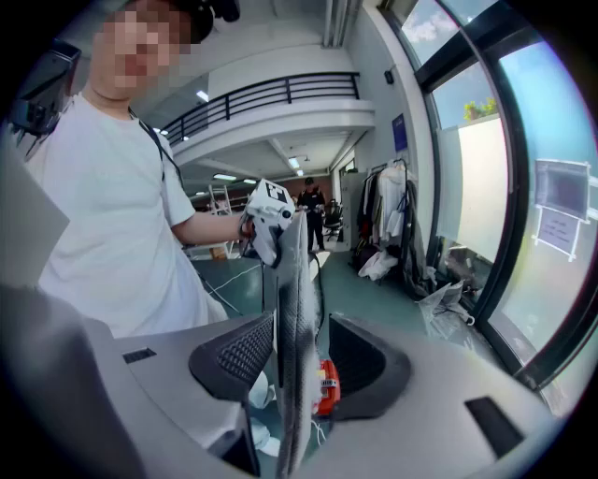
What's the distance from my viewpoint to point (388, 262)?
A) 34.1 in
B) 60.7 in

B

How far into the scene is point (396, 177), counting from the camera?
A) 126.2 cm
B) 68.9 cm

A

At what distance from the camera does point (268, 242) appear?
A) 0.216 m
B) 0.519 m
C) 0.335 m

A

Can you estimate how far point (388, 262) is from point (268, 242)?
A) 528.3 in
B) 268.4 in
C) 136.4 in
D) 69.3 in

D

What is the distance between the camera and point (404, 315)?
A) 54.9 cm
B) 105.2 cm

B

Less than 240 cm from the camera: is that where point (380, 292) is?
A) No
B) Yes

B

